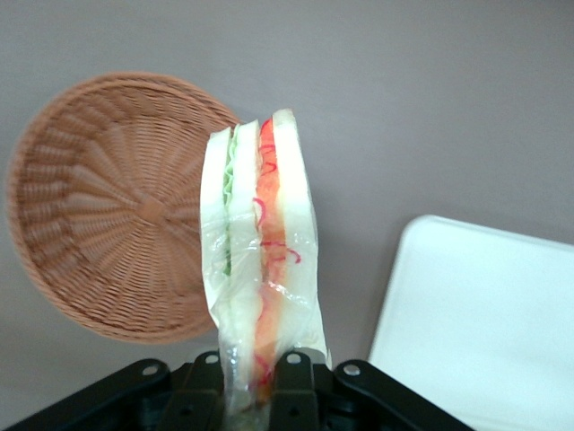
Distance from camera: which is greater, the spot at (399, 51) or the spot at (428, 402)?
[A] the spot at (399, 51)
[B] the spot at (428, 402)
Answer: A
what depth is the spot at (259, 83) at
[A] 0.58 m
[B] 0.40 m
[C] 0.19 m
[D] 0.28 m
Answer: B
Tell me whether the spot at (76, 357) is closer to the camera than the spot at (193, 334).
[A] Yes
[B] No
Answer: B
